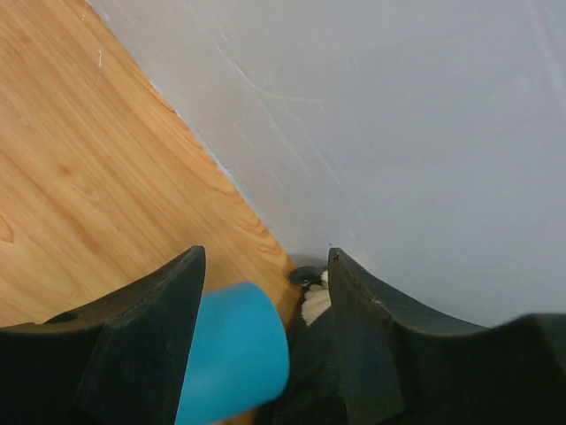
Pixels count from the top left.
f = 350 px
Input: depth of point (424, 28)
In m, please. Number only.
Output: 0.154
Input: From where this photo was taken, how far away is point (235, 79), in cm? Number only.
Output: 23.1
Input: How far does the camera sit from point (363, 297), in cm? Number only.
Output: 9.0
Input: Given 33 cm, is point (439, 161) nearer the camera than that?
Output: Yes.
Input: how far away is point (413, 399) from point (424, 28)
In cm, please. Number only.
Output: 15.4
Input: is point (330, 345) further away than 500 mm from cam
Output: No.
